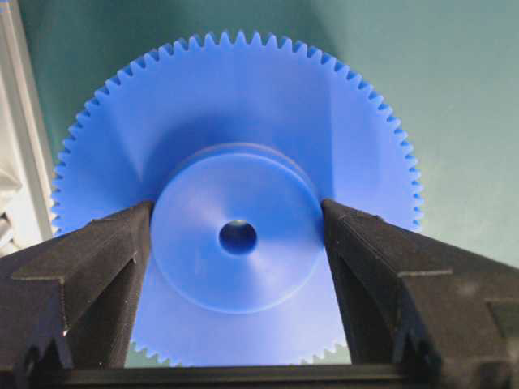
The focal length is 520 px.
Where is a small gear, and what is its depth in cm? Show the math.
Pixel: (235, 235)
Edge pixels: (147, 54), (340, 344)
Size in pixels = √((340 − 147)² + (344 − 54)²) = 348 px
Real size ≈ 11.9 cm
Distance = focal length × real size ÷ size in pixels = 520 × 11.9 ÷ 348 = 17.8 cm
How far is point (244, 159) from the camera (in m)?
0.16
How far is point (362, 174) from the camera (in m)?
0.17
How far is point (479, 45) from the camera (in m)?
0.22
